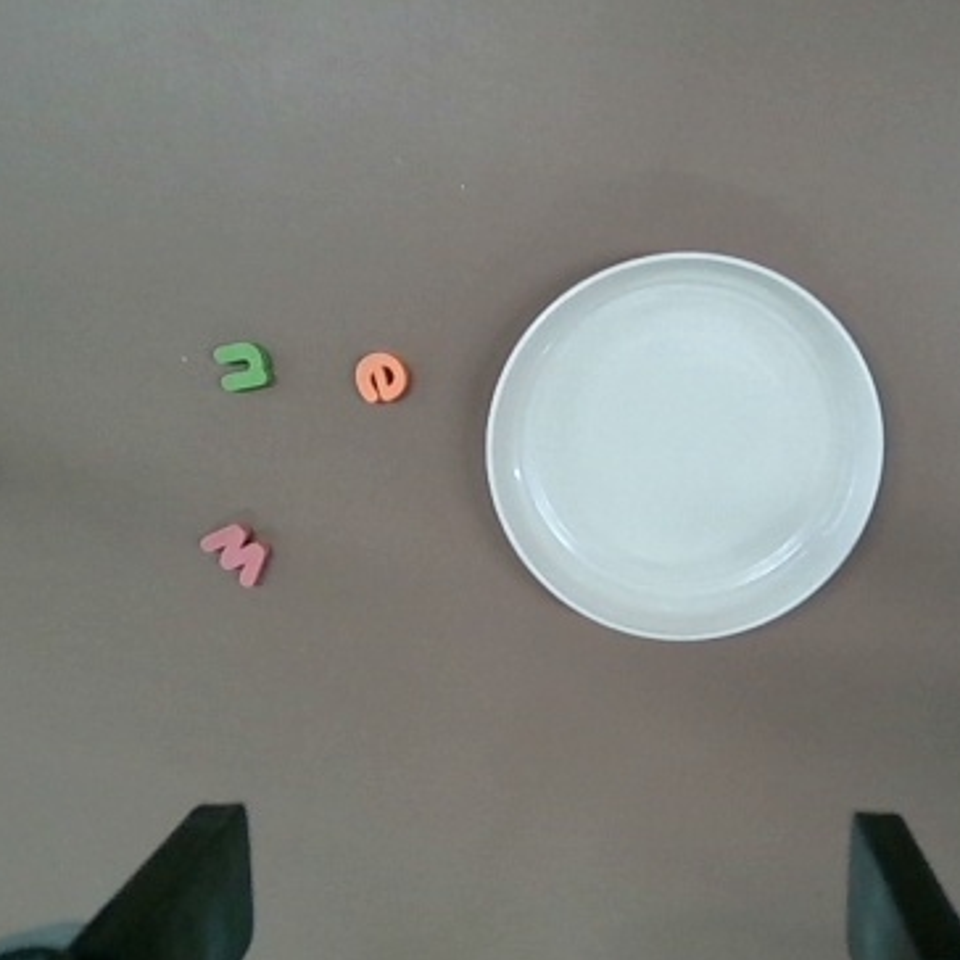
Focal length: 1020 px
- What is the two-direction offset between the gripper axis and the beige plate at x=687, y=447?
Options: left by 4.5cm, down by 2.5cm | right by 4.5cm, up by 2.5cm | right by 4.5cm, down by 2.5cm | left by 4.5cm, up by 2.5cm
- right by 4.5cm, up by 2.5cm
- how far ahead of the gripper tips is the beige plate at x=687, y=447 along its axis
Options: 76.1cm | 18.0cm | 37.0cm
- 37.0cm
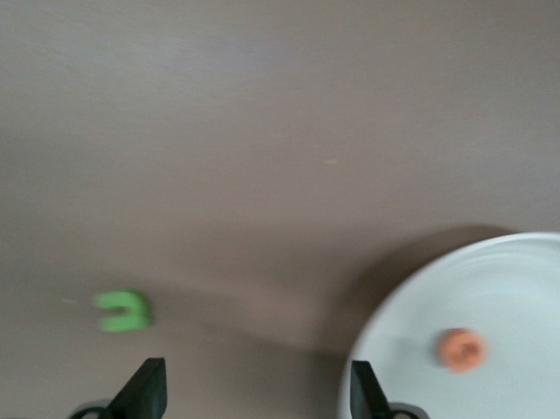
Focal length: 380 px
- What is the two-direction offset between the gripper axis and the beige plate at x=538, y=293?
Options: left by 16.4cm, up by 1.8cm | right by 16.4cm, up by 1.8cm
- right by 16.4cm, up by 1.8cm
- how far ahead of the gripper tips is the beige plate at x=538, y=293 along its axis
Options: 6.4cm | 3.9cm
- 6.4cm
